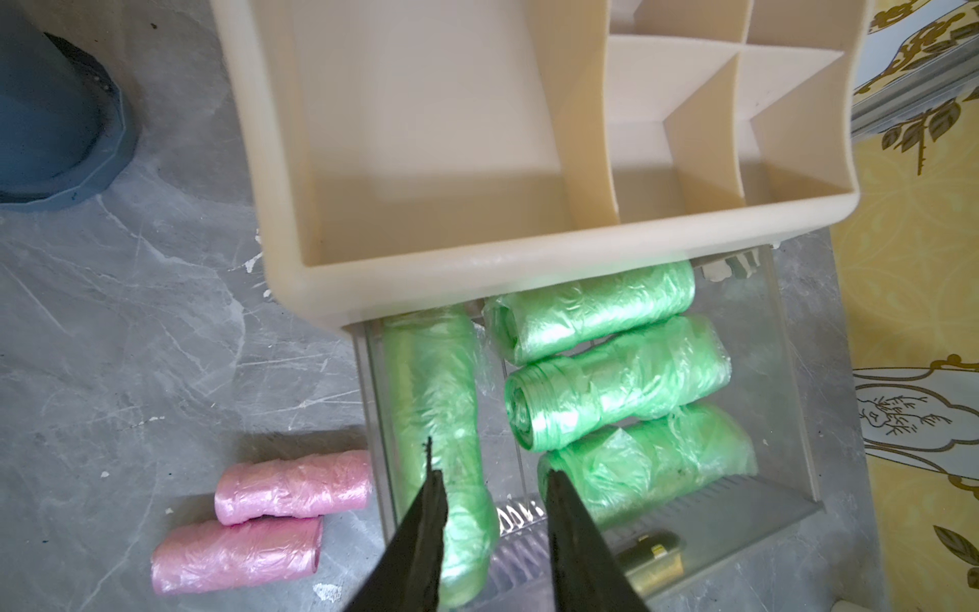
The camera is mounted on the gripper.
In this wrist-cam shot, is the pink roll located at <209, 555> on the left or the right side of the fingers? Easy: left.
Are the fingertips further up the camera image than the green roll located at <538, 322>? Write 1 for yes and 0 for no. 0.
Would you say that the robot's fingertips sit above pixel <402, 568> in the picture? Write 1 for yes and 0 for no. 1.
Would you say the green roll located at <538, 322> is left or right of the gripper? My answer: right.
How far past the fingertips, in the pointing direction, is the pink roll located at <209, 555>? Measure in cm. 7.0 cm ahead.
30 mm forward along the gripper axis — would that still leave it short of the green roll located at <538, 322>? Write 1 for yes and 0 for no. 1
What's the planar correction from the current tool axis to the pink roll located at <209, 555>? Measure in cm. You'd move 19.1 cm to the left and 16.1 cm down.
